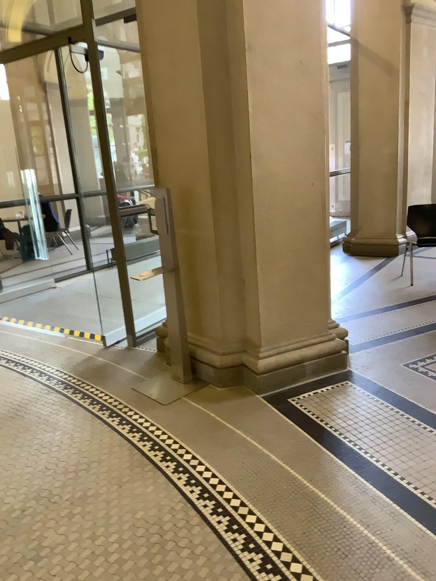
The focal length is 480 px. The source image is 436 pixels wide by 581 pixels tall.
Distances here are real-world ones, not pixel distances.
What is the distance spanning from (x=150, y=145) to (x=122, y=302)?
1.34 m

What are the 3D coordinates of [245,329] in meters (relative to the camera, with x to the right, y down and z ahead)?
(0.18, 0.27, 3.22)

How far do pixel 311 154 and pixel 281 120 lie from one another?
1.07 feet

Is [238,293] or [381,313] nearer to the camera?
[238,293]

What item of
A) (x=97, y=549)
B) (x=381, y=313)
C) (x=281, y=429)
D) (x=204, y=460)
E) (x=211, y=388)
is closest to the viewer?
(x=97, y=549)

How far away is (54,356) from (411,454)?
2840mm

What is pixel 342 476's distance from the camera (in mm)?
2287

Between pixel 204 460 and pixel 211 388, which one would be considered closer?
pixel 204 460

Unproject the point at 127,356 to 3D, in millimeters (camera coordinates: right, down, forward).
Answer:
(-751, 553, 3967)

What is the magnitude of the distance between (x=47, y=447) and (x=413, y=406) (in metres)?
2.11

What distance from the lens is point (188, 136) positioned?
306 cm

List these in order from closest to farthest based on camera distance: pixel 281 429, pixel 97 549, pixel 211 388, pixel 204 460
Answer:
pixel 97 549, pixel 204 460, pixel 281 429, pixel 211 388

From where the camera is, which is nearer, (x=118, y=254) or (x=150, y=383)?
(x=150, y=383)

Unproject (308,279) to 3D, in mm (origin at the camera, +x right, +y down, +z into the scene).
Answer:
(614, -66, 3305)

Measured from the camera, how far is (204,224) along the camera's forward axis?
125 inches

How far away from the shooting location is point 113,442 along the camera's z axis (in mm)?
2713

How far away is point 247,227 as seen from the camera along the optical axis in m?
3.01

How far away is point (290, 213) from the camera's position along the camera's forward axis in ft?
10.1

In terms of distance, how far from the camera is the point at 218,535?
198 cm

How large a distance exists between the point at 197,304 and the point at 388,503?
5.90ft

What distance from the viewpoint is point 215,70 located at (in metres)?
2.89

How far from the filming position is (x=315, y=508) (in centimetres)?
210

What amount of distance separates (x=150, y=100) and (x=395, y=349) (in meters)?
2.54
